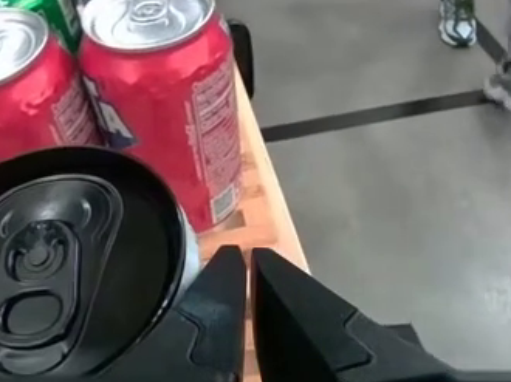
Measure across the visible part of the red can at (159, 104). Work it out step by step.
Real size ≈ 5.9 cm
Opposite edges: (97, 110), (234, 98)
Apparent size = √((234 - 97)² + (110 - 98)²) = 138 px
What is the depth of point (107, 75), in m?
0.196
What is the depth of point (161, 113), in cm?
20.2
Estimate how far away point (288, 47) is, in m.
2.060
